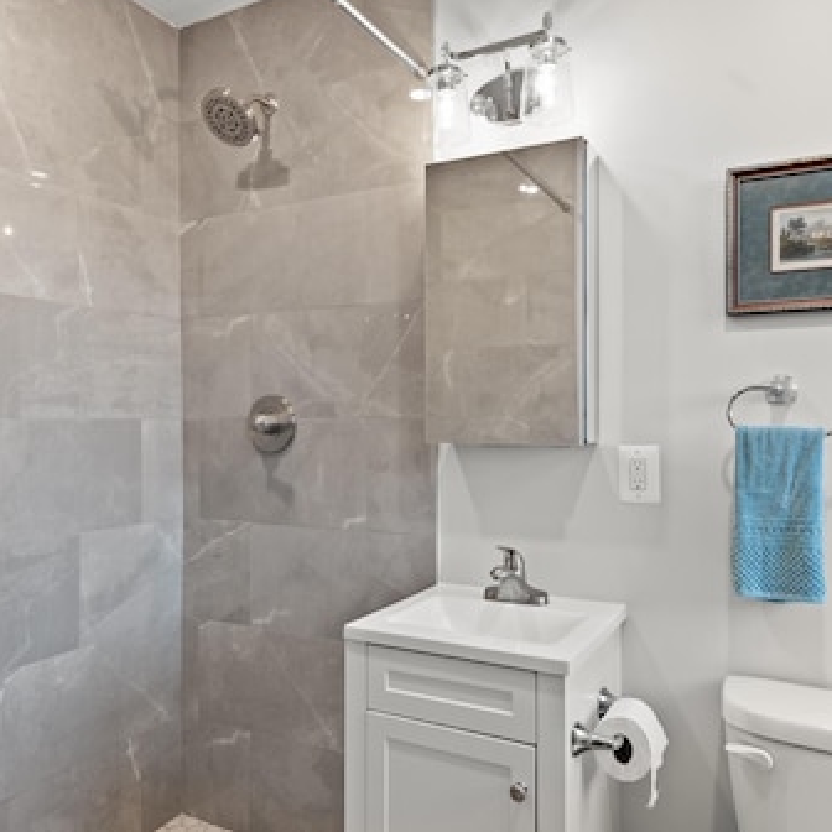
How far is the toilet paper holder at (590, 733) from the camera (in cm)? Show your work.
Opposite edges: (601, 688), (601, 752)
True span: about 12.6 cm
Span in the image = 752 - 688 = 64 px
Focal length: about 730 px
Distance = focal length * true span / span in the image = 730 * 12.6 / 64 = 143.7 cm
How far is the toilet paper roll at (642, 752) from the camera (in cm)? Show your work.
Opposite edges: (646, 703), (647, 806)
True span: about 20.0 cm
Span in the image = sqrt((647 - 646)^2 + (806 - 703)^2) = 103 px
Distance = focal length * true span / span in the image = 730 * 20.0 / 103 = 141.7 cm
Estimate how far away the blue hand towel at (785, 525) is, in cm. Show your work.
Opposite edges: (780, 425), (779, 602)
True span: about 37.4 cm
Span in the image = sqrt((780 - 779)^2 + (602 - 425)^2) = 177 px
Distance = focal length * true span / span in the image = 730 * 37.4 / 177 = 154.2 cm
